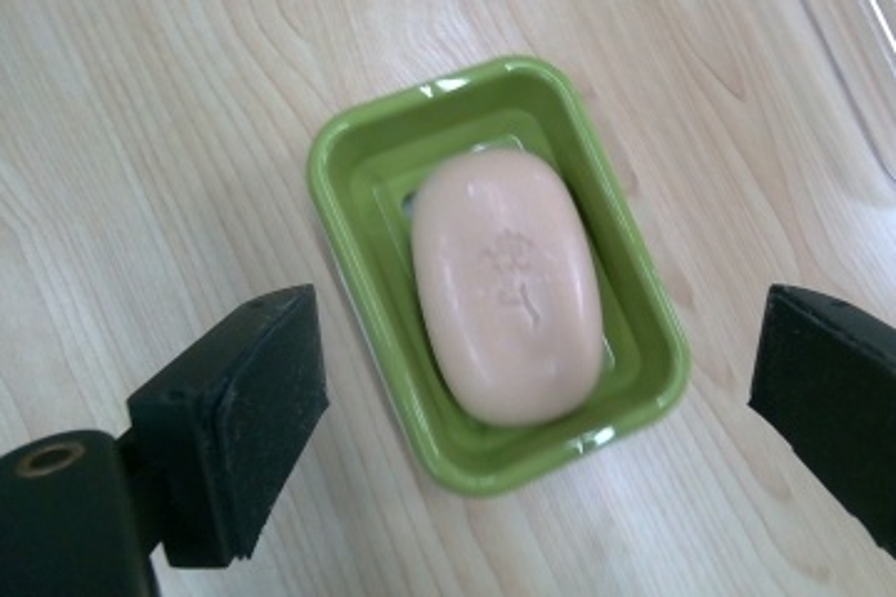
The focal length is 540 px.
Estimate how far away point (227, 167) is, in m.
0.198
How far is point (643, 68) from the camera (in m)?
0.220
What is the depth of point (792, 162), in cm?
22.2
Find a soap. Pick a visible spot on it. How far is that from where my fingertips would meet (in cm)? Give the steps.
Where the fingertips would meet: at (552, 329), depth ≈ 11.2 cm
Soap: at (508, 284), depth ≈ 16.7 cm
Ahead = object depth − fingertip depth = 16.7 − 11.2 = 5.5 cm
Right of the fingertips ≈ -0.9 cm
Down from the fingertips ≈ -1.1 cm
Distance = √(ahead² + right² + down²) = √(5.5² + (-0.9)² + (-1.1)²) = 5.7 cm
